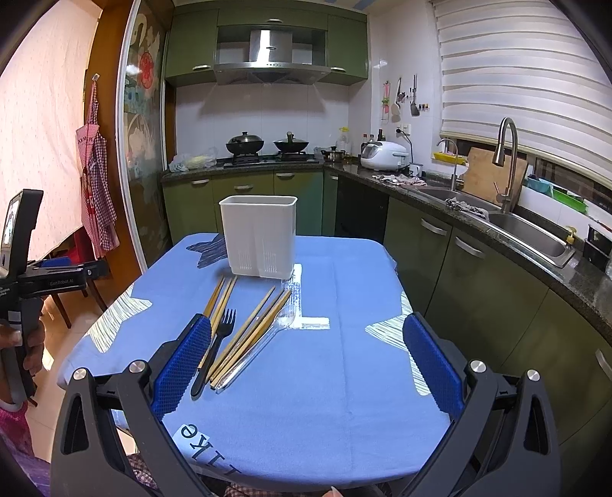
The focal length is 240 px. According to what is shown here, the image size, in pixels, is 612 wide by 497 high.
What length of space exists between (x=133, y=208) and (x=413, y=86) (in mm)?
2069

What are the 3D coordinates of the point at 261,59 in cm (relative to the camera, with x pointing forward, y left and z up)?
(146.3, 35.9, 161.3)

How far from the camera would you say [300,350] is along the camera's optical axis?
1.042 ft

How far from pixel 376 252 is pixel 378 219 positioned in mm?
614

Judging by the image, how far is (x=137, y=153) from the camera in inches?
43.19

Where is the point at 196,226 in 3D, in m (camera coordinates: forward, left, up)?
(1.740, 0.862, 0.205)

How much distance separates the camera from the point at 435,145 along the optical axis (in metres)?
1.316

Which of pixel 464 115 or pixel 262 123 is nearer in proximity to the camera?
pixel 464 115

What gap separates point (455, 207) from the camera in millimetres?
715

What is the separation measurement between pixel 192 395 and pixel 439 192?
1192 mm

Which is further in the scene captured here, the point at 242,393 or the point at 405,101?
the point at 405,101

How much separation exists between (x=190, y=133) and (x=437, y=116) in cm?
208.0

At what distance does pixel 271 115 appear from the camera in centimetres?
197.1

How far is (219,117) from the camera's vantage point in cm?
185.1

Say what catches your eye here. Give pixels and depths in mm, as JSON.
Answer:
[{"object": "tabletop", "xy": [344, 401], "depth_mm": 241}]

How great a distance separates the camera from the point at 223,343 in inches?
12.69

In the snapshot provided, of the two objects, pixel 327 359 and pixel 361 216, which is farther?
pixel 361 216

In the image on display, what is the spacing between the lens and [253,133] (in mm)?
2005
